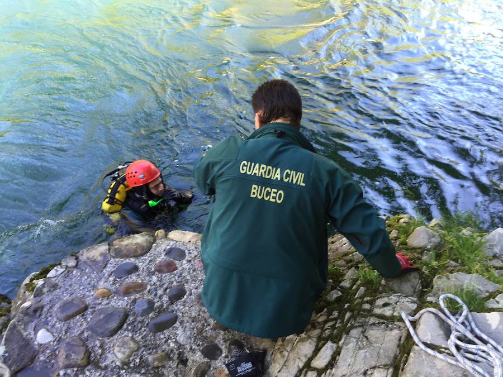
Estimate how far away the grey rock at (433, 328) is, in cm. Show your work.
Endpoints: (415, 324), (450, 332)
Physical size: about 22.5 cm
Size in pixels = sqrt((450 - 415)^2 + (332 - 324)^2) = 36 px
Focal length: about 400 px
Distance = focal length * physical size / size in pixels = 400 * 22.5 / 36 = 250.0 cm
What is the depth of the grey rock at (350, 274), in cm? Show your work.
Endpoints: (344, 276), (358, 276)
Physical size: about 12.2 cm
Size in pixels = 358 - 344 = 14 px
Distance = focal length * physical size / size in pixels = 400 * 12.2 / 14 = 348.6 cm
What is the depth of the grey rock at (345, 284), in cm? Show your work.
Endpoints: (339, 283), (352, 283)
Physical size: about 10.7 cm
Size in pixels = 352 - 339 = 13 px
Distance = focal length * physical size / size in pixels = 400 * 10.7 / 13 = 329.2 cm
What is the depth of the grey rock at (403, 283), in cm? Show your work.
Endpoints: (380, 290), (421, 283)
Physical size: about 32.3 cm
Size in pixels = sqrt((421 - 380)^2 + (290 - 283)^2) = 42 px
Distance = focal length * physical size / size in pixels = 400 * 32.3 / 42 = 307.6 cm
